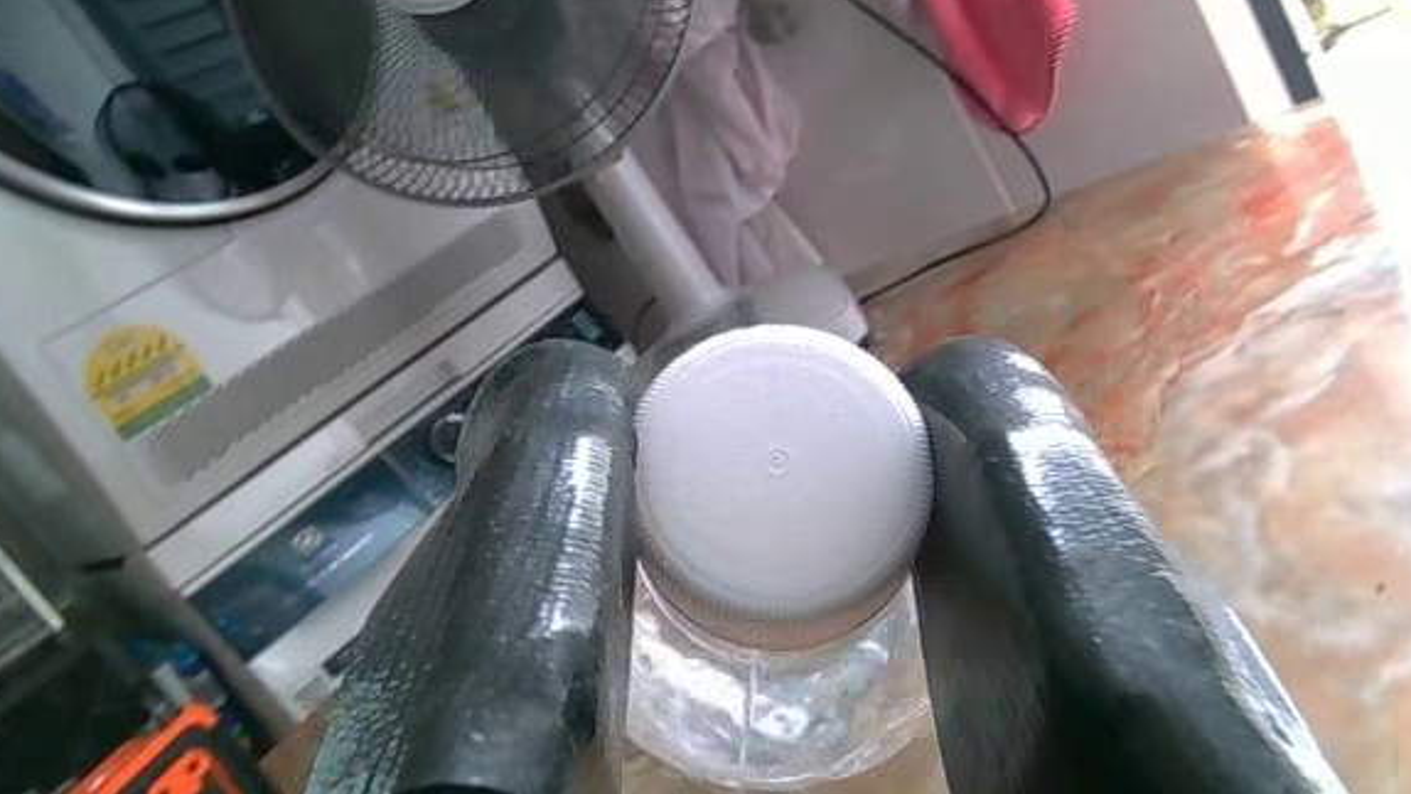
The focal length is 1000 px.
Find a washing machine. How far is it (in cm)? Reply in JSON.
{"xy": [175, 330], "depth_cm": 84.9}
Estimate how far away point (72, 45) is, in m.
0.931
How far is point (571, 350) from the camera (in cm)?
9.5
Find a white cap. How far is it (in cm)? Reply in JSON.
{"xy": [780, 441], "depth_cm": 8.9}
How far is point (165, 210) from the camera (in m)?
0.872
